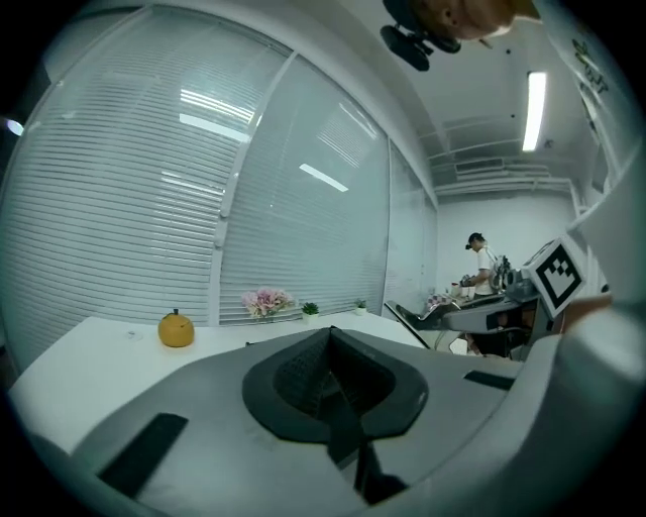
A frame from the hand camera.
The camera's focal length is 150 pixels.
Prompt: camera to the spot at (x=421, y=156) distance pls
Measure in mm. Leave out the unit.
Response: 2160

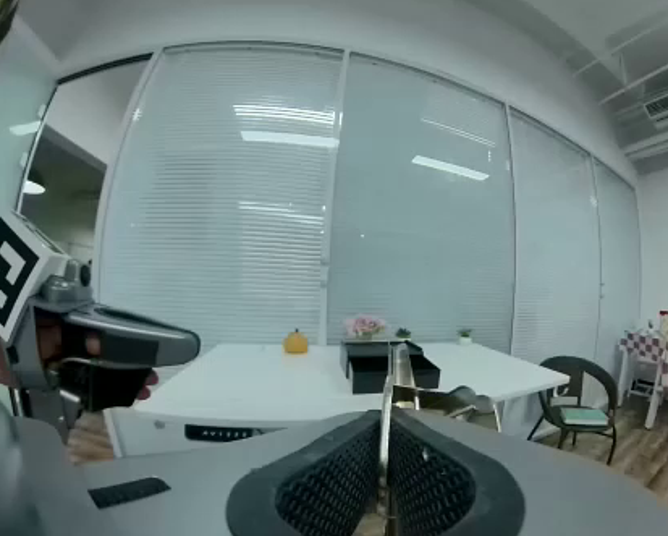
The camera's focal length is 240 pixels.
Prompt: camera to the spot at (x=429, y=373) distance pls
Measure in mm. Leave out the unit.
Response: 572

